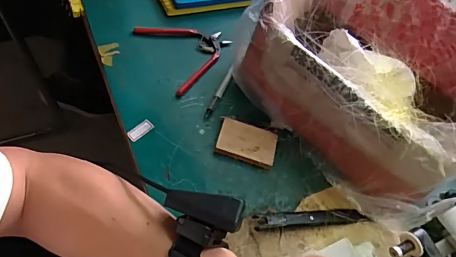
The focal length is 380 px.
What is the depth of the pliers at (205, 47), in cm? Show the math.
Edges: (132, 33), (221, 33)
True size across the line of sight ≈ 13.3 cm
Size in the image = 221 − 132 = 89 px
Distance = focal length × true size / size in the image = 380 × 13.3 / 89 = 56.8 cm
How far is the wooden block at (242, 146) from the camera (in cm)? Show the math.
Edges: (218, 135), (275, 154)
True size across the line of sight ≈ 7.5 cm
Size in the image = √((275 − 218)² + (154 − 135)²) = 60 px
Distance = focal length × true size / size in the image = 380 × 7.5 / 60 = 47.5 cm
